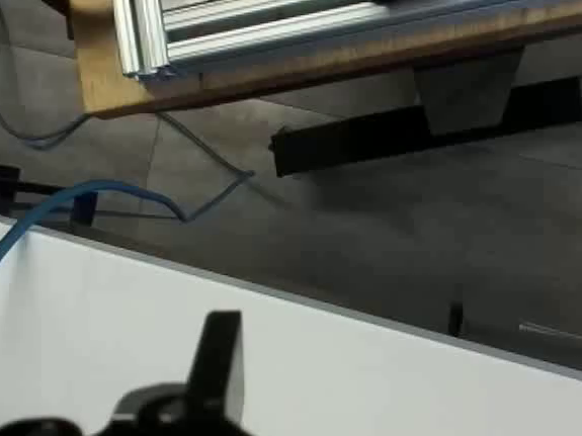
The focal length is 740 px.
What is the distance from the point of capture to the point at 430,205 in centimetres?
128.3

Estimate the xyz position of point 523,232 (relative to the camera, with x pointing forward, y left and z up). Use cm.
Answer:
(124.8, -39.4, -2.4)

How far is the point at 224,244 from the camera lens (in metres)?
1.368

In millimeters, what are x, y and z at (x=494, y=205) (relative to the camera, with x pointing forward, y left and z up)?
(1258, -346, 20)

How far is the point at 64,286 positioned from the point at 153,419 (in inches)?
16.46

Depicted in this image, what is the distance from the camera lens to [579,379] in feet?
1.410

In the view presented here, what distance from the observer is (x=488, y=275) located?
49.69 inches

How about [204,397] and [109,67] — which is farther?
[109,67]

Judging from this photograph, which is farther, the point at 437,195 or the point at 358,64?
the point at 437,195

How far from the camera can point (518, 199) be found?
49.20 inches

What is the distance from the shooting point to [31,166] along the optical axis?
1471 mm

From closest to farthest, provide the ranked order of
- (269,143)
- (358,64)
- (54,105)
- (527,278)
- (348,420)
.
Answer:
(348,420), (358,64), (527,278), (269,143), (54,105)

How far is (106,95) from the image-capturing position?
585 millimetres

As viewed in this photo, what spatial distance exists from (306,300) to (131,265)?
121mm

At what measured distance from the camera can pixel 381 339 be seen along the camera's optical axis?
0.457 m

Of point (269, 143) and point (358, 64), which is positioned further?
point (269, 143)

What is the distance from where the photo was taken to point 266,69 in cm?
56.3

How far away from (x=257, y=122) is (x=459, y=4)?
0.862 meters

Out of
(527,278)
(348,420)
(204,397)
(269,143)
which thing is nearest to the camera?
(204,397)

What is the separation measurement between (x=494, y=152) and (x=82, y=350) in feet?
3.014

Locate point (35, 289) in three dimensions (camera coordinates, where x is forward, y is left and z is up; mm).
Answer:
(514, 176, -50)

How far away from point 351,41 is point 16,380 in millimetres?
337

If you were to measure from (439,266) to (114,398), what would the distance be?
0.869m
